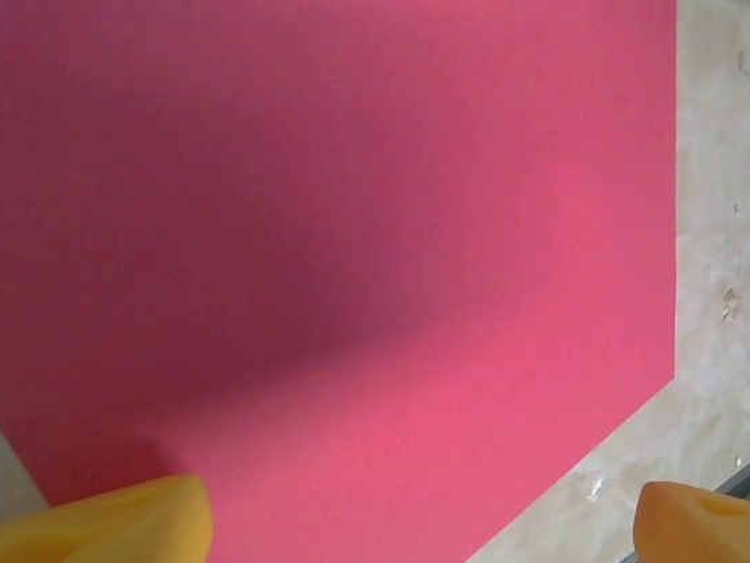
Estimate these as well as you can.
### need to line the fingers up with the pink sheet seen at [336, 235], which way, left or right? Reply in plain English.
Relative to my fingers, the pink sheet is on my left.

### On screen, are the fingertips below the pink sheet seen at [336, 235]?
Yes.

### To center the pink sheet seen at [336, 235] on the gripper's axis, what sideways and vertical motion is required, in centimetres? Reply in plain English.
The sideways and vertical offset from the gripper's axis to the pink sheet seen at [336, 235] is 2 cm to the left and 4 cm up.

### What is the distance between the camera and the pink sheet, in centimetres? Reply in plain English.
From where the picture was taken, the pink sheet is about 11 cm away.

